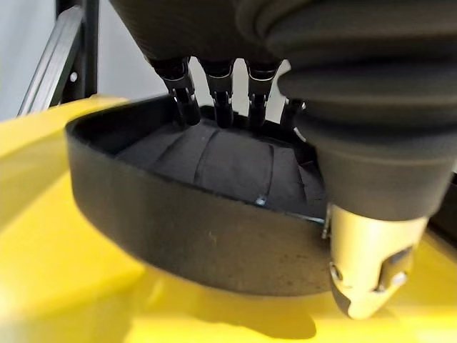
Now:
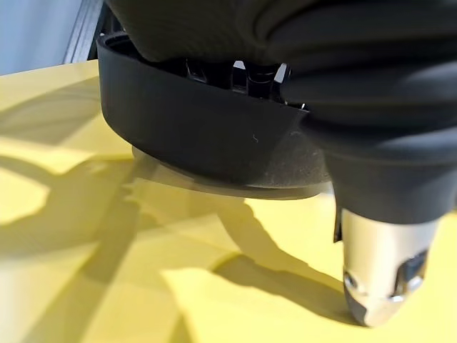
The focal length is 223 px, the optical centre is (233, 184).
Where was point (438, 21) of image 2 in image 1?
on the gripper
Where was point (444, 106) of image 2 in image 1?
on the gripper
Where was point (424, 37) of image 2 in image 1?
on the gripper
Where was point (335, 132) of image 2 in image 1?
on the gripper
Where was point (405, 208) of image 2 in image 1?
on the gripper
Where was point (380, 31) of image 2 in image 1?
on the gripper
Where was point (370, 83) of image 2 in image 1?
on the gripper
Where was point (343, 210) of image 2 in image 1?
on the gripper
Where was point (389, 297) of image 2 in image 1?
on the gripper
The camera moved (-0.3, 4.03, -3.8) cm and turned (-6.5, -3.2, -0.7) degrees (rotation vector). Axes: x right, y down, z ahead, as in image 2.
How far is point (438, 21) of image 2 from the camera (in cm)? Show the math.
Match in image 1: it moves with the camera, so can't triangulate
Estimated depth ≈ 3.6 cm
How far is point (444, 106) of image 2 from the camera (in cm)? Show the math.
Match in image 1: it moves with the camera, so can't triangulate
Estimated depth ≈ 4.4 cm
